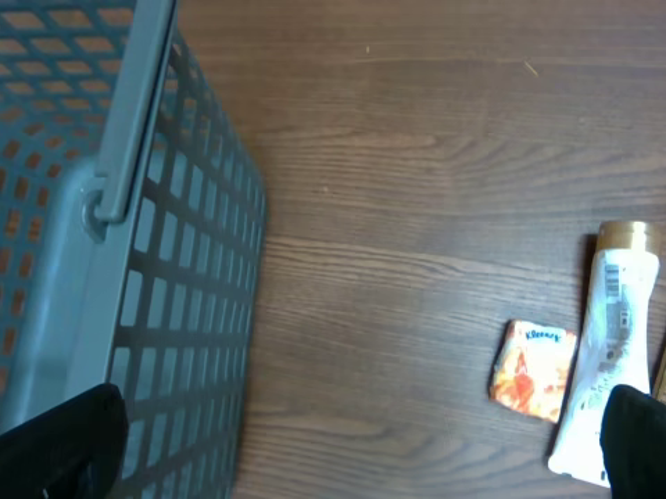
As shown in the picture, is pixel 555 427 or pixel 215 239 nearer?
pixel 215 239

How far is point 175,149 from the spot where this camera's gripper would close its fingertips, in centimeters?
19.9

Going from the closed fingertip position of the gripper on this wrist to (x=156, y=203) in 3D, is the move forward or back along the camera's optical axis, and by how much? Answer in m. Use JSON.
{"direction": "forward", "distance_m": 0.138}

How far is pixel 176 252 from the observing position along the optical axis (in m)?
0.260

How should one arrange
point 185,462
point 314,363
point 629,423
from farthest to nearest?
1. point 314,363
2. point 185,462
3. point 629,423

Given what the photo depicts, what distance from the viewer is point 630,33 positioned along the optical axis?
0.434 meters

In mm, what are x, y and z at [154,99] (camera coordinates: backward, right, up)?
(-195, -76, 64)

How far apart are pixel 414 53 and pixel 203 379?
0.383 metres

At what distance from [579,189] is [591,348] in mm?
151

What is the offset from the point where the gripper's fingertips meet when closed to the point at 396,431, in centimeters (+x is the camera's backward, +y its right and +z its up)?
(-30.5, 5.2, -12.9)

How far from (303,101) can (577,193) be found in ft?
0.965

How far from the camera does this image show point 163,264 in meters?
0.245

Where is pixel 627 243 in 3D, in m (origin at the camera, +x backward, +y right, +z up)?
(-0.348, 0.237, 0.005)

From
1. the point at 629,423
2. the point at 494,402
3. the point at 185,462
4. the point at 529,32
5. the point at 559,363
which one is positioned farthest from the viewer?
the point at 529,32

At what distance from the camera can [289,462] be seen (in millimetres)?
414

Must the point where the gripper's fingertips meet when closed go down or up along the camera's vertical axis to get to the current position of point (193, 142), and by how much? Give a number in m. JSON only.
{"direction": "up", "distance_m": 0.098}

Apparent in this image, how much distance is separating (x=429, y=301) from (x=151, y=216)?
0.858 ft

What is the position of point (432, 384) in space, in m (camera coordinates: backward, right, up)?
(-0.401, 0.090, -0.122)

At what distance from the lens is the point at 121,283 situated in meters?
0.183

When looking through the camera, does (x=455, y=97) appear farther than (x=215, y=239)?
Yes

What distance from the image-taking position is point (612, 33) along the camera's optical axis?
438 mm

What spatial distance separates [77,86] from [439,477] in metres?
0.453

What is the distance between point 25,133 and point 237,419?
1.073 feet

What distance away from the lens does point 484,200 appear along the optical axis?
16.82 inches

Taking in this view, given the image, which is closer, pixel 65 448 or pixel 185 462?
pixel 65 448

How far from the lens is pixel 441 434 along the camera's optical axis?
0.391 metres

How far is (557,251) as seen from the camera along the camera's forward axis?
403 millimetres
